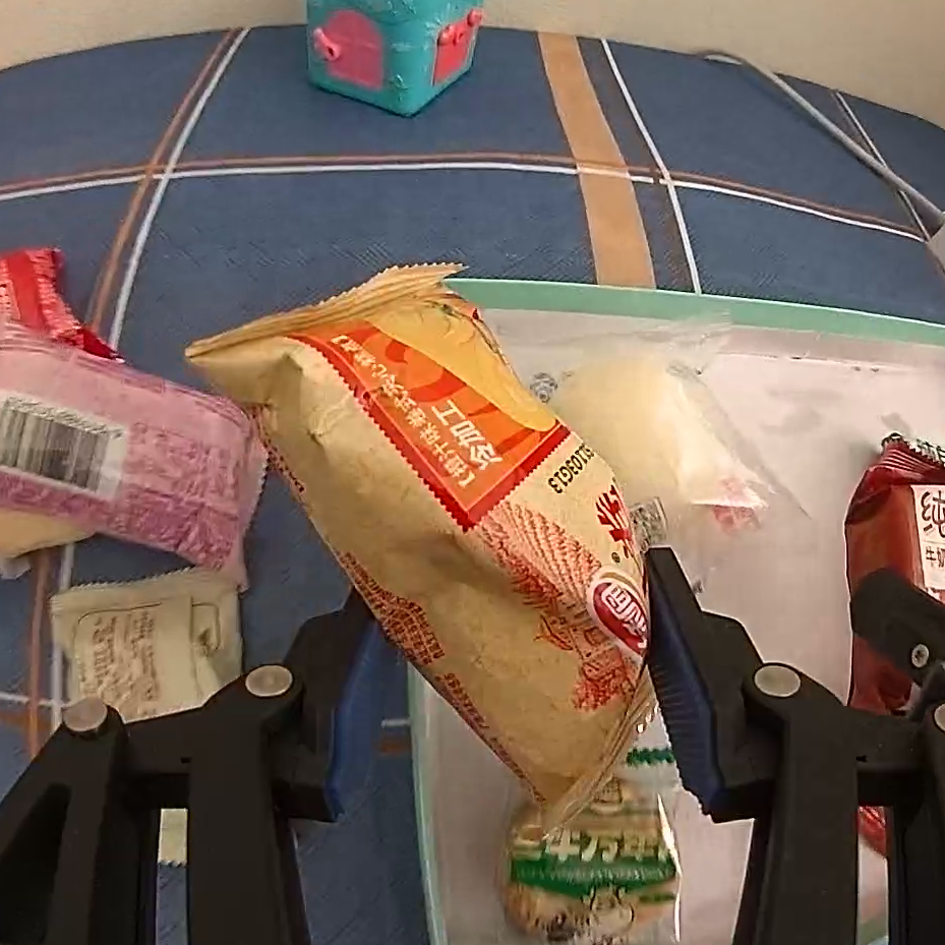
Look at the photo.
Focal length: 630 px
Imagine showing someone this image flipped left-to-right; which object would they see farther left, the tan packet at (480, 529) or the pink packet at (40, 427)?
The tan packet

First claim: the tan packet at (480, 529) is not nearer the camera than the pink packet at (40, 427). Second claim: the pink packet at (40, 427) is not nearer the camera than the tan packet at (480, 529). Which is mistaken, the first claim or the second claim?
The first claim

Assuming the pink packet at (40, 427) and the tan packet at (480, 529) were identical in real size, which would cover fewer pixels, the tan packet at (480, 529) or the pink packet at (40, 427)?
The pink packet

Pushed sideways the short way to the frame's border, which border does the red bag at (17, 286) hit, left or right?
Left

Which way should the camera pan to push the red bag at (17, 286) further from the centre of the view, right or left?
Right

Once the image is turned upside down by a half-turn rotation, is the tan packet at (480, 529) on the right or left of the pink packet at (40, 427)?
Left

